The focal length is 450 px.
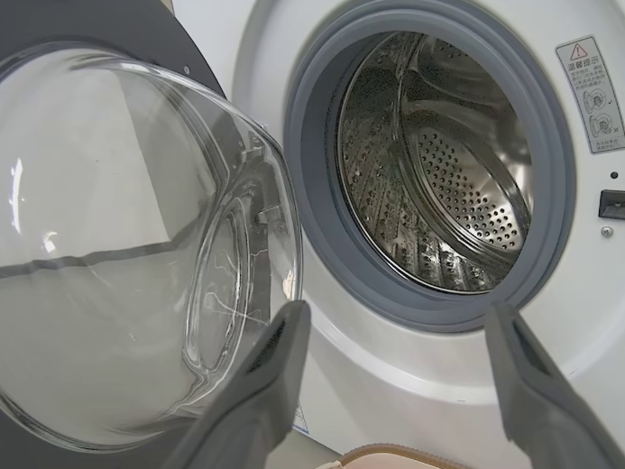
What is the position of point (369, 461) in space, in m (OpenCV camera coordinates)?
(0.070, 0.284, 0.541)

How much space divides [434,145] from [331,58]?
364 millimetres

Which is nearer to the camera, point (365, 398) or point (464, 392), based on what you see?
point (464, 392)

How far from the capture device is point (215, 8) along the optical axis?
51.3 centimetres

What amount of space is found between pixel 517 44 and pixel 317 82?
21.9 centimetres

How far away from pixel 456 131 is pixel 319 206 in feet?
0.994

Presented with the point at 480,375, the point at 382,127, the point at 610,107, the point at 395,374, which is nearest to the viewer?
the point at 610,107

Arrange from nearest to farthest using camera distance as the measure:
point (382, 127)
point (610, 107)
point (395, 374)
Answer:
point (610, 107)
point (395, 374)
point (382, 127)

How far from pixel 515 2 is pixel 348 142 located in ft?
1.075

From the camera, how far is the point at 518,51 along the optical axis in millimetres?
318

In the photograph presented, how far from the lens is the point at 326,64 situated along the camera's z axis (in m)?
0.452

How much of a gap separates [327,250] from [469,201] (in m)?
0.323

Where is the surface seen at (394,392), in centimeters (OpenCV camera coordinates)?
(10.1, 19.7, 53.6)

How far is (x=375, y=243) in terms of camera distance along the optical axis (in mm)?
616

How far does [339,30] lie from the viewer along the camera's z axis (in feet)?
1.397

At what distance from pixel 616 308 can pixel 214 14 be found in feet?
1.678

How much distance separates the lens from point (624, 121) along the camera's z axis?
285 millimetres

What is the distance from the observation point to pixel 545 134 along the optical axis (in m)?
0.321

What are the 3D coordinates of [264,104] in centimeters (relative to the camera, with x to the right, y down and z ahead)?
(-5.6, -15.5, 54.1)

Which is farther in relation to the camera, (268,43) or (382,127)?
(382,127)

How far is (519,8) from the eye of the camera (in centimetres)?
30.7

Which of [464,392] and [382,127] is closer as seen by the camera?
[464,392]

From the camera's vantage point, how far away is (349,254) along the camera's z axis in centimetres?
57.3
